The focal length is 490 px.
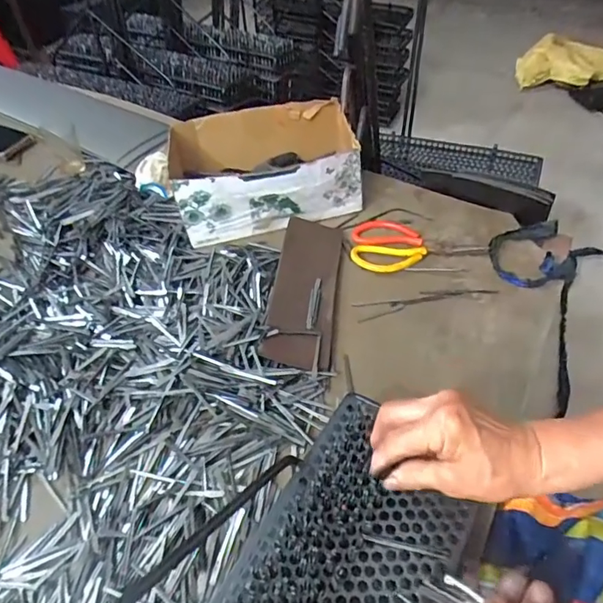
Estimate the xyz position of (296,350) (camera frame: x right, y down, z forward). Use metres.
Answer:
(-0.006, 0.057, 0.582)

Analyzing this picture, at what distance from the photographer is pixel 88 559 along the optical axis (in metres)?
0.444

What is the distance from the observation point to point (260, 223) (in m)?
0.755

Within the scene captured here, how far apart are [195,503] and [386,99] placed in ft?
6.183

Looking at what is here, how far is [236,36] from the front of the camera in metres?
1.405

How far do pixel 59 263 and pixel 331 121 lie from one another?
492 mm

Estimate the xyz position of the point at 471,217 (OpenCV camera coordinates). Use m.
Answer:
(0.260, -0.128, 0.750)

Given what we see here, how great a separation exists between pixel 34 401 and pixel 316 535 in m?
0.367

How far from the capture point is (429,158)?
3.417ft

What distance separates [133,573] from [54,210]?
2.012 feet

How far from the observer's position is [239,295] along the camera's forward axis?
2.118 feet

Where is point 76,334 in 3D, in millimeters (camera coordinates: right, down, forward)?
(-288, 42, 631)

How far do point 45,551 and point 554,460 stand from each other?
447mm

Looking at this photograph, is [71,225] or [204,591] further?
[71,225]

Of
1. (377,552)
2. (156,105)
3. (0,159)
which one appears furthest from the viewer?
(156,105)

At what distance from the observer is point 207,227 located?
0.746m

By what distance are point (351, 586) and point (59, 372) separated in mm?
421

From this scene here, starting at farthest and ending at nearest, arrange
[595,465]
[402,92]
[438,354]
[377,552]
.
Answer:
1. [402,92]
2. [438,354]
3. [377,552]
4. [595,465]

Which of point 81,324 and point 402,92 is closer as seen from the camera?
point 81,324

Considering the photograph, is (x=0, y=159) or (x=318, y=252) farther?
(x=0, y=159)

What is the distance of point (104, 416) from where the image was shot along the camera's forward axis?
55.7cm

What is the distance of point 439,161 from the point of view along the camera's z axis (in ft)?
3.406

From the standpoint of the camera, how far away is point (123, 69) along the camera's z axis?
132.4 cm
